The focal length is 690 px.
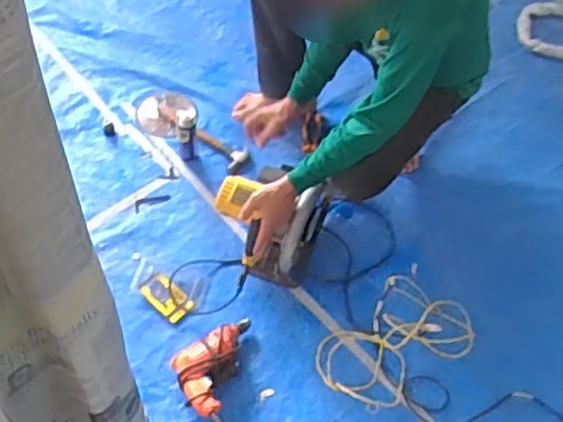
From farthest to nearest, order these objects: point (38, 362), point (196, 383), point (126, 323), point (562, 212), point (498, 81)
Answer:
1. point (498, 81)
2. point (562, 212)
3. point (126, 323)
4. point (196, 383)
5. point (38, 362)

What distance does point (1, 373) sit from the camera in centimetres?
40.1

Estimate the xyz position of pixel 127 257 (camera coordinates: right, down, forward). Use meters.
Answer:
(-0.364, 0.109, 1.613)

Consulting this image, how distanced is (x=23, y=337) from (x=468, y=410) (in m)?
1.253

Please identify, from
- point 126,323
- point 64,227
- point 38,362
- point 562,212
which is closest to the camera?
point 64,227

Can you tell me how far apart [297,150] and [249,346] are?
551mm

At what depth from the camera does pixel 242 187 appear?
1.570m

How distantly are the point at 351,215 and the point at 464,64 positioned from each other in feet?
1.503

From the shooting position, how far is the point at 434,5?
1266 mm

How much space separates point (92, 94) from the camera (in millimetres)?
1887

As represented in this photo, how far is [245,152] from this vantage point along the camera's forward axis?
71.16 inches

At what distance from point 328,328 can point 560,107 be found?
3.305 ft

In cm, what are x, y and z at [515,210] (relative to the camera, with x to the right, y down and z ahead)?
(60.8, -0.1, 179.9)

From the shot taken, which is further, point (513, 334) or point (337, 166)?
point (513, 334)

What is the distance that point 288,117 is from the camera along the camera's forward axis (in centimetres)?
169.6

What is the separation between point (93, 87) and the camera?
1903mm

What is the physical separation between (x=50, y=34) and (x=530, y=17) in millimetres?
1438

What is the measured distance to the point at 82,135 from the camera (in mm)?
1808

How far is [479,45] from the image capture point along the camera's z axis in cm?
152.1

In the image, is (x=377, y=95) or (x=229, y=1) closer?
(x=377, y=95)

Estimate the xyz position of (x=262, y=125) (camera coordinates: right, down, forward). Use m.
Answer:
(-0.046, -0.209, 1.690)

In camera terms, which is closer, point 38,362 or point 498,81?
point 38,362

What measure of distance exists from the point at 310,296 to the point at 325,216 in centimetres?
22.1
